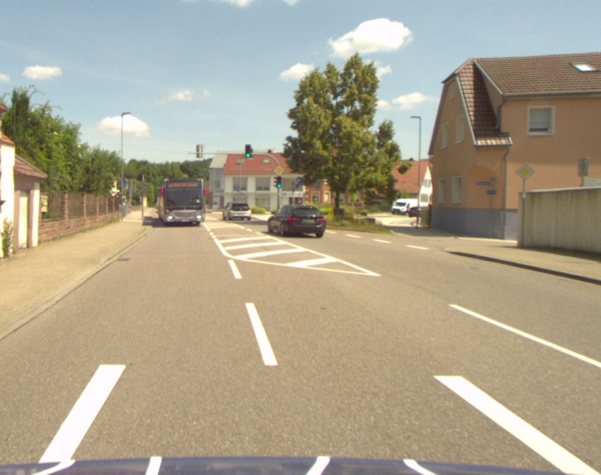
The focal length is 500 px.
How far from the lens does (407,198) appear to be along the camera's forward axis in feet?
269

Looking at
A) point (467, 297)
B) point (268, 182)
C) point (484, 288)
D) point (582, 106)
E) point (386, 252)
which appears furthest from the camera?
point (268, 182)

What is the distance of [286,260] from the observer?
1391cm

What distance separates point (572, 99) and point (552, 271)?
56.2 ft

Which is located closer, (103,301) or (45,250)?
(103,301)

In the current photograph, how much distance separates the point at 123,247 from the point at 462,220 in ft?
65.6

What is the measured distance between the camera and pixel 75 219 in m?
19.3

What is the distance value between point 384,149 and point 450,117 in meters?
3.89

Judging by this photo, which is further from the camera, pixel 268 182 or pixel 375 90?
pixel 268 182

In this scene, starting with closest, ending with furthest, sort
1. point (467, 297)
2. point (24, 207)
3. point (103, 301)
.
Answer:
point (103, 301) < point (467, 297) < point (24, 207)

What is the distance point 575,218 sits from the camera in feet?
60.1

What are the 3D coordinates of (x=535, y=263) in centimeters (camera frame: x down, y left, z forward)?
(63, -575, 1549)

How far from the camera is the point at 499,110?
2833 centimetres

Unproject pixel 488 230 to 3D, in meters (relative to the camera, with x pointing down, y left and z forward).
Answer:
(-0.42, -8.67, 28.65)

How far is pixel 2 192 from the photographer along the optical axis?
11317 millimetres

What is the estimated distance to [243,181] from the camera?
77.2 metres

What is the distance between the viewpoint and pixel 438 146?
34512mm

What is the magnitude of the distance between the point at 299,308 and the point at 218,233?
16586mm

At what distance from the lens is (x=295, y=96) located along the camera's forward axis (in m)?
35.4

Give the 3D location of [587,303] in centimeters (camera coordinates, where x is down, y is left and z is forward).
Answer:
(109, -461, 1041)

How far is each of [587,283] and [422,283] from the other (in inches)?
133

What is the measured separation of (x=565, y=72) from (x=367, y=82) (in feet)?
31.7

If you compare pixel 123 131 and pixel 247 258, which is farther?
pixel 123 131
